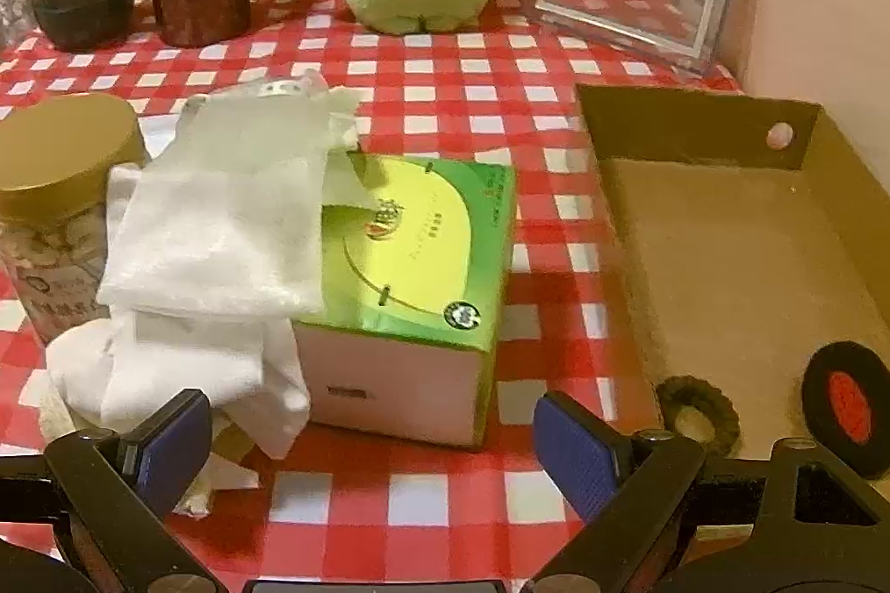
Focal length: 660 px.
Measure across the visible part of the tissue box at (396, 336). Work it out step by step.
Physical size ≈ 14.1 cm
Endpoints: (384, 433), (419, 158)
Size in pixels = √((419 − 384)² + (433 − 158)²) = 277 px
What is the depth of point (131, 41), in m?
0.702
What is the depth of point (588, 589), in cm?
6.1
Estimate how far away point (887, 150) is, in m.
0.347
